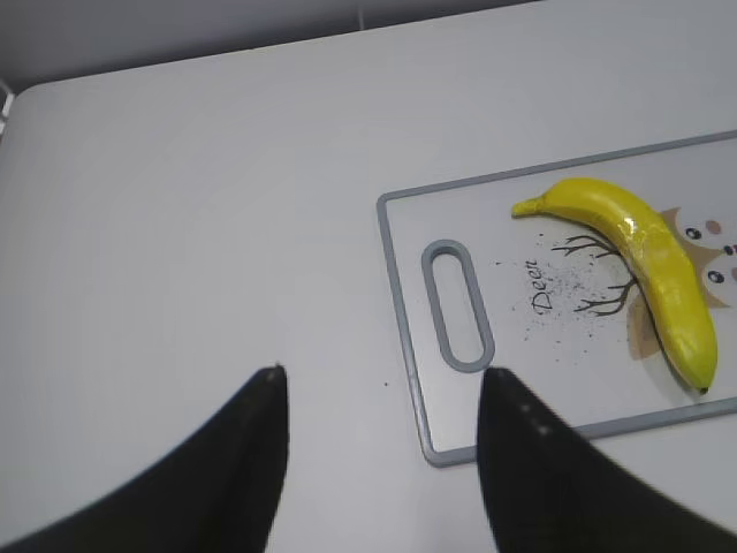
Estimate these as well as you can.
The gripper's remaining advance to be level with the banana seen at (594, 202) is 32.2 cm.
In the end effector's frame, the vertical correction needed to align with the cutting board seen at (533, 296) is 10.5 cm down.
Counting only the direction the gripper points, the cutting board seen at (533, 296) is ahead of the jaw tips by 29.5 cm.
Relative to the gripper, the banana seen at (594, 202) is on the right.
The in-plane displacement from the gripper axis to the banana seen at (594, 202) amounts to 16.6 cm right and 3.9 cm down.
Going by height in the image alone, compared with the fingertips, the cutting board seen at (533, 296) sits higher.
